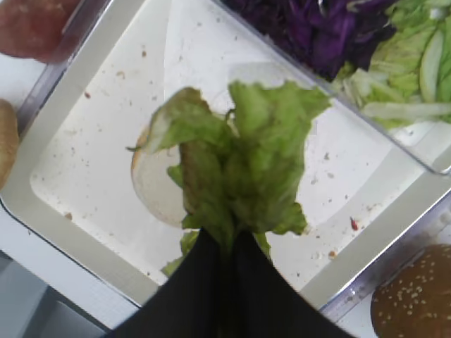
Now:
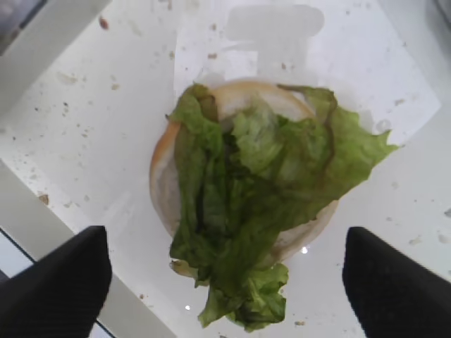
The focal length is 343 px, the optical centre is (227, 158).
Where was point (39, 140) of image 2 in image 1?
[59, 176]
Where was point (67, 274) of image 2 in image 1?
on the gripper
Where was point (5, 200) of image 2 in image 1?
[43, 220]
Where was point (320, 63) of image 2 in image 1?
[216, 88]
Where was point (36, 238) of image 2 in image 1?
[67, 242]
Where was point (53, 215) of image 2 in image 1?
[76, 227]
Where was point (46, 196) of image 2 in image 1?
[69, 214]
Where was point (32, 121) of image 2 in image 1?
[53, 164]
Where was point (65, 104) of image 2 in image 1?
[72, 148]
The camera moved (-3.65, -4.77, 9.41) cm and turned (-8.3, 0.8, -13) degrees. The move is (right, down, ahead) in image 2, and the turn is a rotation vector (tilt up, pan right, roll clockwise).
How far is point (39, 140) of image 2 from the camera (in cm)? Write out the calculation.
Same point in image 1: (59, 176)
Lens distortion: small
With the camera's turn undone = (59, 176) rotated by (8.3, -0.8, 13) degrees = (57, 87)
Parallax in y = 87 - 140 = -53 px
Pixels from centre = 87 - 158 = -71 px
Depth = (focal length * move down - pixels from centre * move ahead) / parallax = (343 * (-4.77) - (-71) * 9.41) / (-53) = (-1636.11 - (-668.11)) / (-53) = -968 / (-53) = 18.3 cm
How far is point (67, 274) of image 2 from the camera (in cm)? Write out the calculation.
Same point in image 1: it moves with the camera, so can't triangulate
Estimated depth: about 9.1 cm
